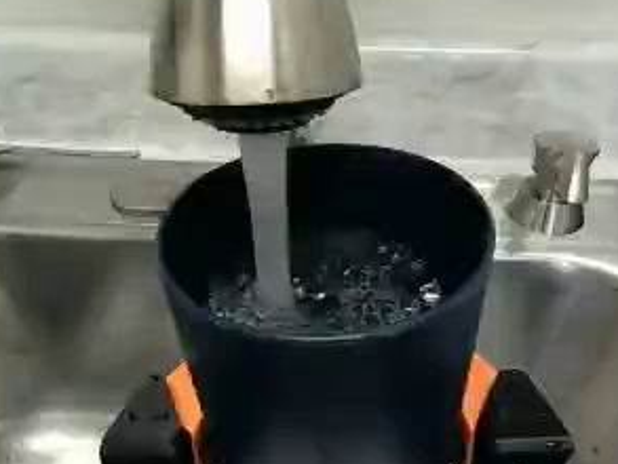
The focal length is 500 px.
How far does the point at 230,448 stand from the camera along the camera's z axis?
118mm

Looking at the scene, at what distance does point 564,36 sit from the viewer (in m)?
0.387

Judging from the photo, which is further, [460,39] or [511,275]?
[460,39]

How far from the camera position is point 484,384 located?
5.48 inches

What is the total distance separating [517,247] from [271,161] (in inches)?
10.02

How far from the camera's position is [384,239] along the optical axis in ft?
0.539

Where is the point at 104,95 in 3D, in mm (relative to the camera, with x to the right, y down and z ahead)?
(-173, -114, 439)

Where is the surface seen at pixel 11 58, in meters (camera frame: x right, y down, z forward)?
(-0.245, -0.142, 0.432)

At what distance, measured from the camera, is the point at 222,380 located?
4.05 inches

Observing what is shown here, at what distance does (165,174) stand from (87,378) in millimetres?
184

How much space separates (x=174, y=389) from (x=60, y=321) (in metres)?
0.304

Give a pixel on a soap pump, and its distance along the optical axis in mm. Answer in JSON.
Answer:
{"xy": [553, 182], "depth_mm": 329}

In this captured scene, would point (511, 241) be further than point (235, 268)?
Yes

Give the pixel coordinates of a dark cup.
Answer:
(332, 431)

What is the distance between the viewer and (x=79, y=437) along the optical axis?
0.431 meters

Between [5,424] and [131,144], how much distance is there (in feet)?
0.854

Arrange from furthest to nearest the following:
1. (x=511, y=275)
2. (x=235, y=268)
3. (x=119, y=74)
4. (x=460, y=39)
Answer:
(x=119, y=74) → (x=460, y=39) → (x=511, y=275) → (x=235, y=268)

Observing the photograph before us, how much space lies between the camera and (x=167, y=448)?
121mm

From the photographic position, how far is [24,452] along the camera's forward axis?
1.385 ft
